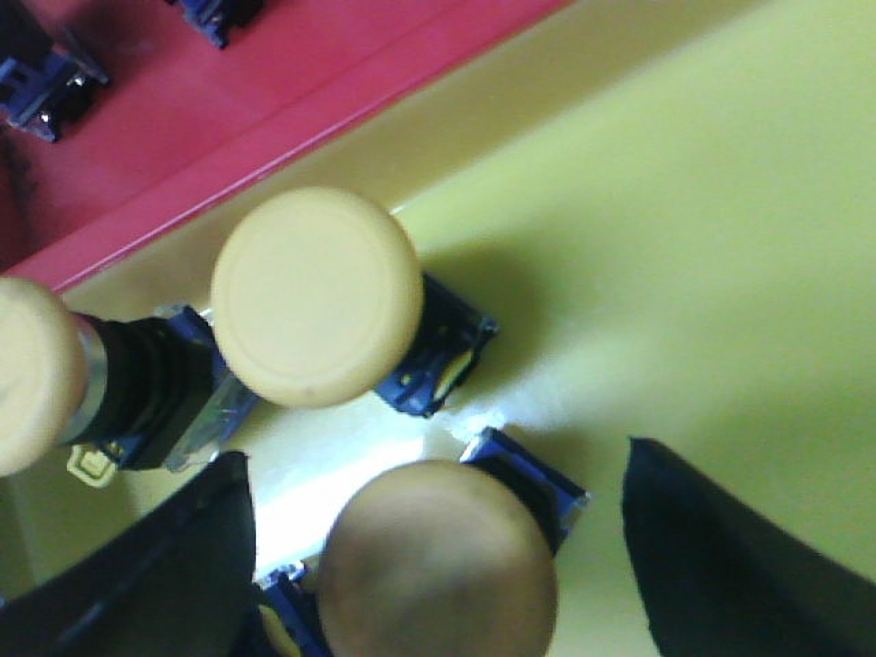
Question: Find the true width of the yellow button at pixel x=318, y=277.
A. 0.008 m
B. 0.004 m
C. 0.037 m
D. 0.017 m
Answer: C.

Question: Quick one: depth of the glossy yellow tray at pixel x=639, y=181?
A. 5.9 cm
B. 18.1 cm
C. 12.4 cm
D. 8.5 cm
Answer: B.

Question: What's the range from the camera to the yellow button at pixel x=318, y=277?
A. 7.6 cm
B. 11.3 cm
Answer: B.

